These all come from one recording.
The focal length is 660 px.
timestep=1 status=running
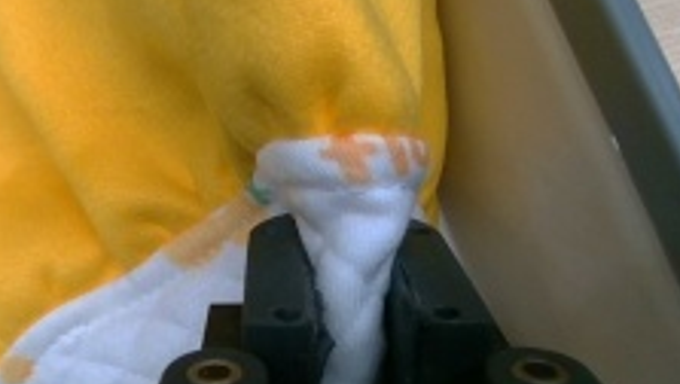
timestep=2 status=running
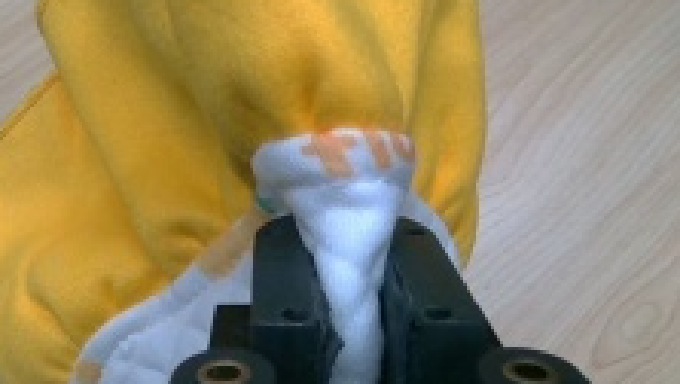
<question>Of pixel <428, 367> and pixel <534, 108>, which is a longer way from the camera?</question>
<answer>pixel <534, 108></answer>
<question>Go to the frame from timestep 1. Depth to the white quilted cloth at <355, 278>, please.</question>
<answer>88 mm</answer>
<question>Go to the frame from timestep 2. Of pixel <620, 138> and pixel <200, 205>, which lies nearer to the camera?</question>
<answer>pixel <200, 205></answer>
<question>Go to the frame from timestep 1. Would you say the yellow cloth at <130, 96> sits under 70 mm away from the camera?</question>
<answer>no</answer>
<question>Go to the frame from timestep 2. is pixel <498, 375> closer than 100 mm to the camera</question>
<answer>yes</answer>
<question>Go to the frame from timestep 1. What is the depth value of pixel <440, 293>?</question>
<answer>82 mm</answer>
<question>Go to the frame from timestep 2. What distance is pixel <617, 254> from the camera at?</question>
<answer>341 mm</answer>
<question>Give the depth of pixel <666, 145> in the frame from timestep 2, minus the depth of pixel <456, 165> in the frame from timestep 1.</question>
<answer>227 mm</answer>
